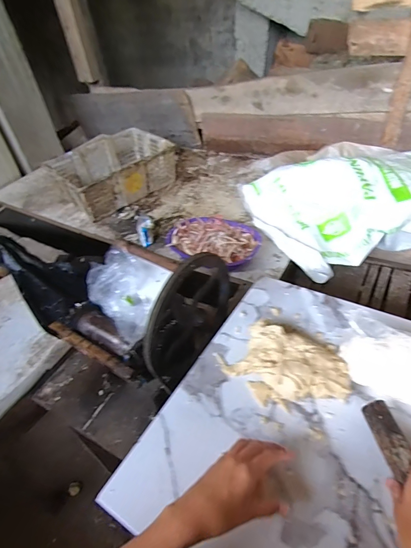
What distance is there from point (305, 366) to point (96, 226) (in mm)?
1042

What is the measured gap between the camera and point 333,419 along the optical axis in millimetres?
500

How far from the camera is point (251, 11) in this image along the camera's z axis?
2335 mm

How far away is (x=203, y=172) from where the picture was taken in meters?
1.558

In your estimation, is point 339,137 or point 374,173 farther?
point 339,137

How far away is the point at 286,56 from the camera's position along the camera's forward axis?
95.01 inches

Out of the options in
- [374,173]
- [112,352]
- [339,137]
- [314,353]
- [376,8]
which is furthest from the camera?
[339,137]

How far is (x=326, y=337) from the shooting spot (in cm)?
60.8

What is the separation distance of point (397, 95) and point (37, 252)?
4.859ft

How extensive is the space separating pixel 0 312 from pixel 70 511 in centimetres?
74.1

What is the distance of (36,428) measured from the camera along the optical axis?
1.192 m

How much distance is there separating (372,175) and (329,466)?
83.8 cm

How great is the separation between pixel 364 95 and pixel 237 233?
79.3 centimetres

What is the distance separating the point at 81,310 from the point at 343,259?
0.723m

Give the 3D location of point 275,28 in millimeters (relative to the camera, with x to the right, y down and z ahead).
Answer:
(485, -1708, 2396)

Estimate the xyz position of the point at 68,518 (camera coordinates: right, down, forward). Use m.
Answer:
(-0.480, 0.854, 1.200)

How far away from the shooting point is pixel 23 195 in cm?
157.5

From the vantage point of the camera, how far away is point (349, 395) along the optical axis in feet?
1.706

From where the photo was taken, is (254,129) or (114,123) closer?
(254,129)

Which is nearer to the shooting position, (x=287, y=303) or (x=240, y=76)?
(x=287, y=303)

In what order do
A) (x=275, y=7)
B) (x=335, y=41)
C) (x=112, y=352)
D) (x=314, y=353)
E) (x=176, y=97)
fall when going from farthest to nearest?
(x=275, y=7) → (x=335, y=41) → (x=176, y=97) → (x=112, y=352) → (x=314, y=353)

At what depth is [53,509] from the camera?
1195 mm

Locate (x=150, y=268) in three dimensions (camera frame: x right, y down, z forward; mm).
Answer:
(-117, -12, 729)
